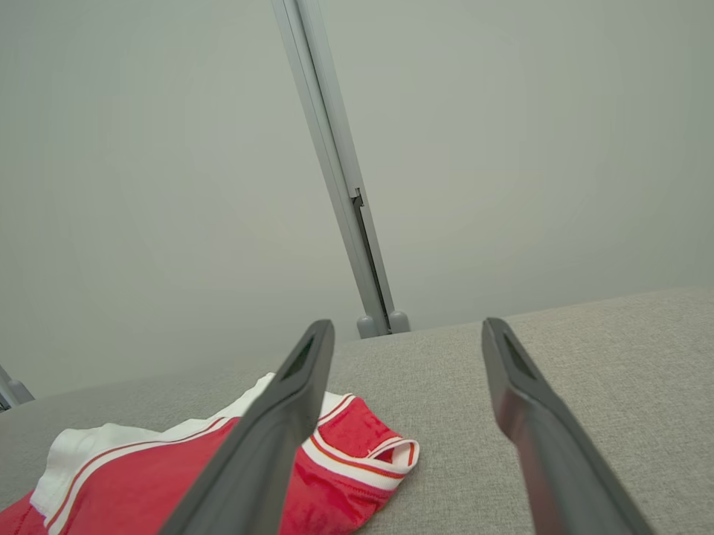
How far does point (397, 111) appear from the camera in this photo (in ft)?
2.001

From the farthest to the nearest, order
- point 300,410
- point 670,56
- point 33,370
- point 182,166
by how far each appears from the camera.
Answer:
point 33,370 > point 182,166 > point 670,56 > point 300,410

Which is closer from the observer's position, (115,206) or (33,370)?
(115,206)

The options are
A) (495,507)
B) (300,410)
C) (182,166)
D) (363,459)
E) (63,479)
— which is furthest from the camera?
(182,166)

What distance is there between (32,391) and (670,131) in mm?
1491

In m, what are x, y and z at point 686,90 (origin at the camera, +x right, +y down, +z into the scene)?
(0.529, -0.287, 0.515)

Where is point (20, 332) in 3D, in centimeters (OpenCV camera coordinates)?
(-77.3, 15.0, 90.0)

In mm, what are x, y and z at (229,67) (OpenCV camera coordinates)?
(-212, -333, 628)

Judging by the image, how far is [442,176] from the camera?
2.084 ft

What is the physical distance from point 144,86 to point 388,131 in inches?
16.78

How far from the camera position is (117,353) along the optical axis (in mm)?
886

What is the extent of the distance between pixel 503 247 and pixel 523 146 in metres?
0.182

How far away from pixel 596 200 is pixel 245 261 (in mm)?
671

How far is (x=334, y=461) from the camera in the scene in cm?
24.7

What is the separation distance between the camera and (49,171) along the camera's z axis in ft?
2.428

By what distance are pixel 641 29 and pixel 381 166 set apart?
18.10 inches

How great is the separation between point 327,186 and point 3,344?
880 mm

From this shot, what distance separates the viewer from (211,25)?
0.607m

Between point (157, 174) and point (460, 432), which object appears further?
point (157, 174)

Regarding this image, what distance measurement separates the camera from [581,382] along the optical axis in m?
0.271

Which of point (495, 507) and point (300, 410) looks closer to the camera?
point (300, 410)

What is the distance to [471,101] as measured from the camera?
0.584m

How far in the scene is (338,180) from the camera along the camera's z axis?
26.45 inches
